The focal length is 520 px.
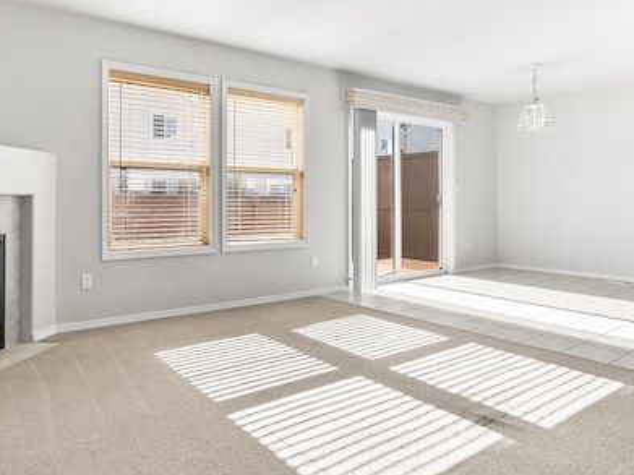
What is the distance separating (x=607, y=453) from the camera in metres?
2.15

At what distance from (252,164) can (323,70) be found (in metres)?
1.44

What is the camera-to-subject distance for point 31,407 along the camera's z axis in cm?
284

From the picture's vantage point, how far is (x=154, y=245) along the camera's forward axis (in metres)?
4.82

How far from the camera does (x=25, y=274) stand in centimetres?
409

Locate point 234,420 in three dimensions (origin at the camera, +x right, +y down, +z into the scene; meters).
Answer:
(-0.39, 0.88, 2.60)

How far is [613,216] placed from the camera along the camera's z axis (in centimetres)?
658

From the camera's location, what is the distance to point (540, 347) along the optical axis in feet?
11.9

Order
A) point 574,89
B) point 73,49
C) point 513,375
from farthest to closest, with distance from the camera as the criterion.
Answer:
point 574,89, point 73,49, point 513,375

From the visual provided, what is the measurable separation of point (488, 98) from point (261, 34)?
13.4 feet

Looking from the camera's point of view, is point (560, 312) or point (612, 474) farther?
point (560, 312)

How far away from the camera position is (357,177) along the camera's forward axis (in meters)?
5.97

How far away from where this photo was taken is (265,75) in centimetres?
535

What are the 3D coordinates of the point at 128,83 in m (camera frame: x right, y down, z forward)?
(-1.64, -1.36, 4.59)

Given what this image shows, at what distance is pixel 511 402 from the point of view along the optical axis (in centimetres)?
270

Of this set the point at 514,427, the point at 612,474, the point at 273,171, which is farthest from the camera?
the point at 273,171

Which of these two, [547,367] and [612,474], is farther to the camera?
[547,367]

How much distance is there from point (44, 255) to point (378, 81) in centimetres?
417

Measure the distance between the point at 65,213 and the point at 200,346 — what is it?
5.26 ft

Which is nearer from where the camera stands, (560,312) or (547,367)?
(547,367)

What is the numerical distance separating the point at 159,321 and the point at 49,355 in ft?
3.51

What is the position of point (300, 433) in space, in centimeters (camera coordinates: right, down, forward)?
(-7, 88, 244)

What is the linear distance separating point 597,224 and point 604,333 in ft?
10.8
